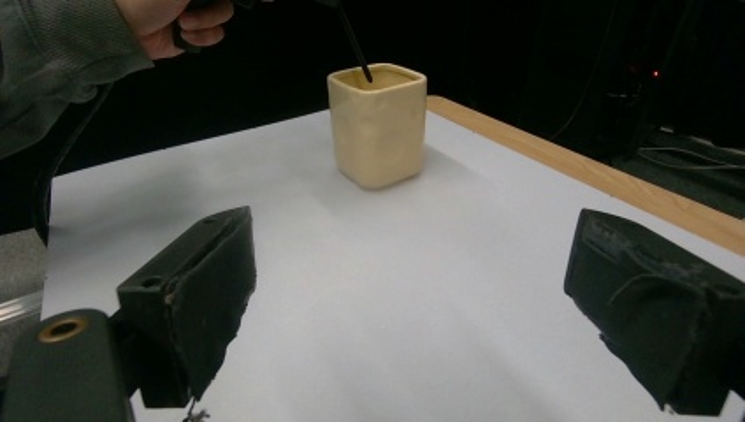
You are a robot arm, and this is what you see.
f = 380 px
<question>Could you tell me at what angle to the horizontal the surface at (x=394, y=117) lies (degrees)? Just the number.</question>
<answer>90</answer>
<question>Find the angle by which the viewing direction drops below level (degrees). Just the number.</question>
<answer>35</answer>
